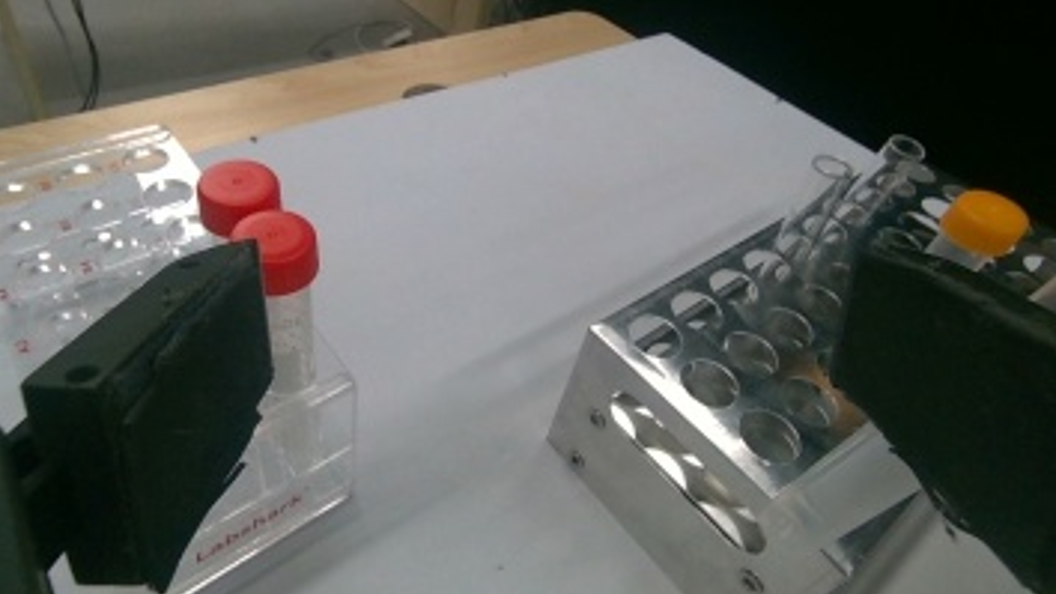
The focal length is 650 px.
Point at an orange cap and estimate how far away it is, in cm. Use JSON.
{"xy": [985, 222], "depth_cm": 20.2}
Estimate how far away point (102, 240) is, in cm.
22.3
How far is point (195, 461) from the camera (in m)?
0.075
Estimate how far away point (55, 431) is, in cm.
6.2
